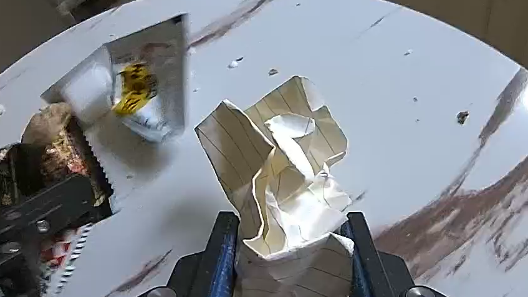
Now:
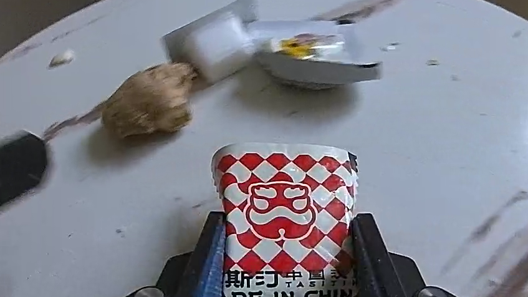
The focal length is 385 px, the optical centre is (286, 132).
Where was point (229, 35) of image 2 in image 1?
[102, 76]
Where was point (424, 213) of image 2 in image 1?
hidden
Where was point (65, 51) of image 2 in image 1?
out of view
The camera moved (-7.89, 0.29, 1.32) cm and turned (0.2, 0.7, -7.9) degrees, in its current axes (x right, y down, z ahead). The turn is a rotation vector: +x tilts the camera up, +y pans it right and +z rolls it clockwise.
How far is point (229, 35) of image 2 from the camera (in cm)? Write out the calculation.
Match in image 1: (102, 76)
Lens distortion: too large to triangulate
Depth by eye ~ 20.0 cm
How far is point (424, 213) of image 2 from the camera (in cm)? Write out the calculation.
Match in image 1: hidden, so can't triangulate
Depth by eye ~ 14.4 cm
